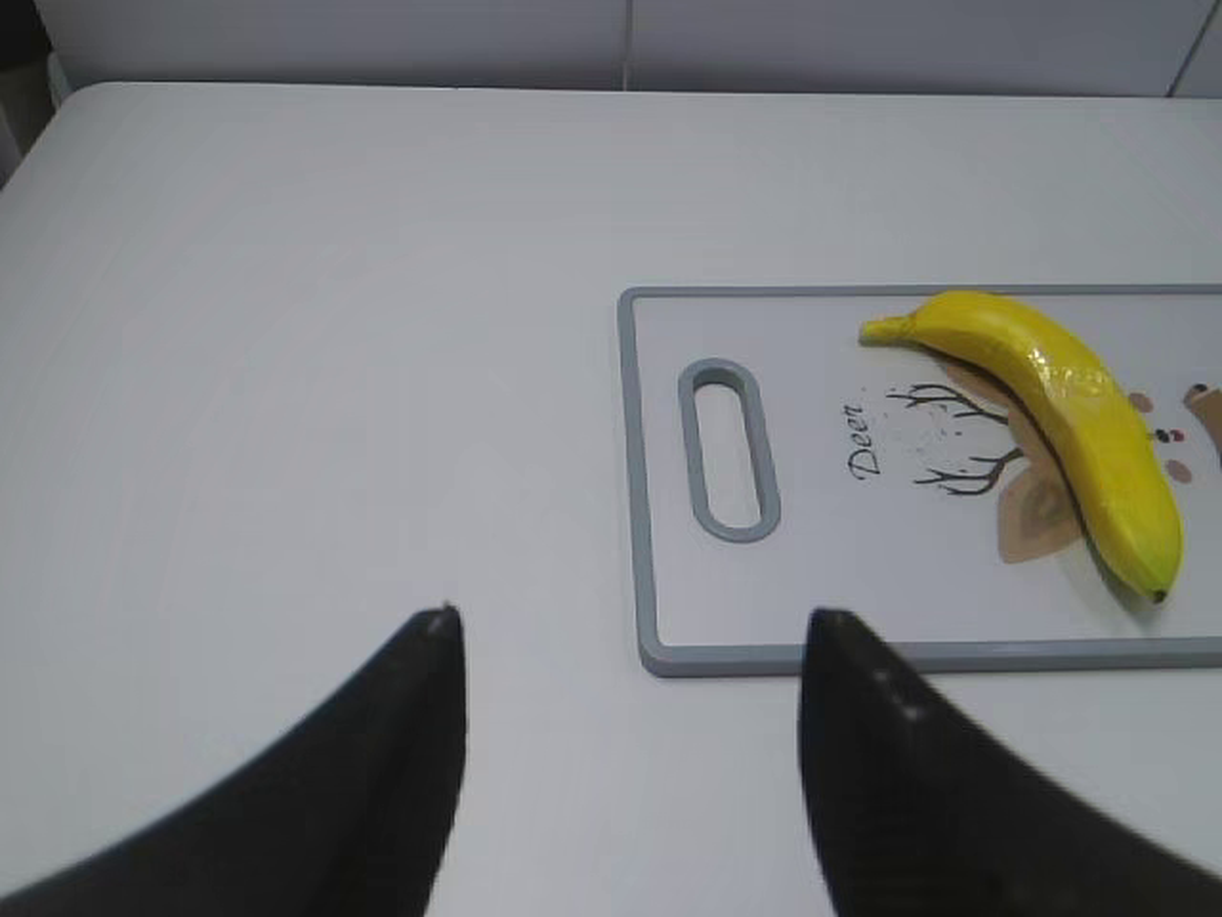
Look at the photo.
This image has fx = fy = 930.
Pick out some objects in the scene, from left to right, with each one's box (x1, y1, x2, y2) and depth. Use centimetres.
1. white cutting board: [621, 288, 1222, 674]; 42.5 cm
2. yellow banana: [859, 290, 1182, 602]; 40.7 cm

